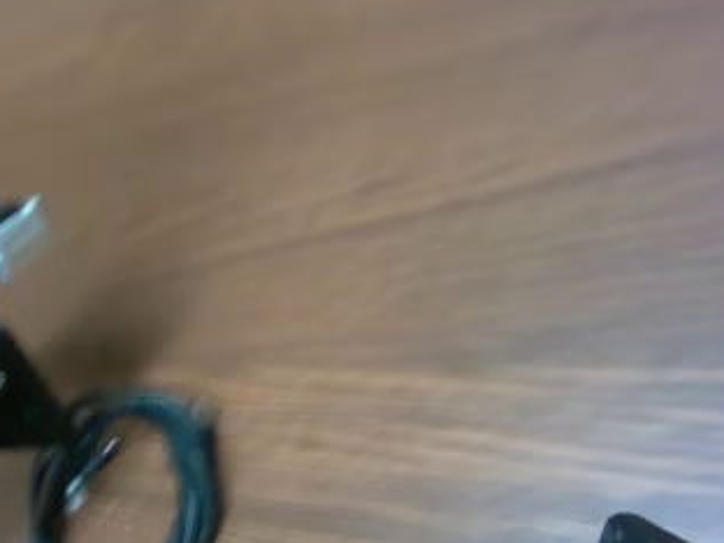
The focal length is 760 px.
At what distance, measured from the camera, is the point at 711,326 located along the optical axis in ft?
1.120

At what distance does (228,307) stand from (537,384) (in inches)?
7.41

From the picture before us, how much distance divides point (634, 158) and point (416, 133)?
0.125m

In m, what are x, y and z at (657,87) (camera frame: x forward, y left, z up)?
(0.418, -0.149, 0.095)

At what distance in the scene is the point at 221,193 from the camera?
0.512 metres

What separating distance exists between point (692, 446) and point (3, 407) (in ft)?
1.032

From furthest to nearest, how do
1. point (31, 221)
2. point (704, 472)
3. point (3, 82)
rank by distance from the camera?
point (3, 82) > point (31, 221) > point (704, 472)

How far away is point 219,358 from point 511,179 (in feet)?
0.625

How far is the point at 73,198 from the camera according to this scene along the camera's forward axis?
0.582 m

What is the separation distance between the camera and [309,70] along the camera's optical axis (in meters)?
0.542

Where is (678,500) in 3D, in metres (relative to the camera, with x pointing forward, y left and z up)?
(0.311, -0.118, -0.087)

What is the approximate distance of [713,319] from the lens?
13.52 inches

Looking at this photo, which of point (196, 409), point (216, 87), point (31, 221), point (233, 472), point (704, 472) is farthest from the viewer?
point (216, 87)

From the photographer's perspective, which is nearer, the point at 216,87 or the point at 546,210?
the point at 546,210

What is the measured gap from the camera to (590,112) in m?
0.425

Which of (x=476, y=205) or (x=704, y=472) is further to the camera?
(x=476, y=205)

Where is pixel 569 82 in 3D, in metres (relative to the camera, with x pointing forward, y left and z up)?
(0.442, -0.112, 0.105)

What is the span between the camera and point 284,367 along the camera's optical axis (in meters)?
0.413

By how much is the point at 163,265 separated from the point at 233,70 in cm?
17.8

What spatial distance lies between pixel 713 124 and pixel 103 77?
49.8 centimetres

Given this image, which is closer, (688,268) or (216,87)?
(688,268)

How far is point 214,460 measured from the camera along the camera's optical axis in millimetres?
399

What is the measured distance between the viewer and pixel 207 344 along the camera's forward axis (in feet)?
1.458
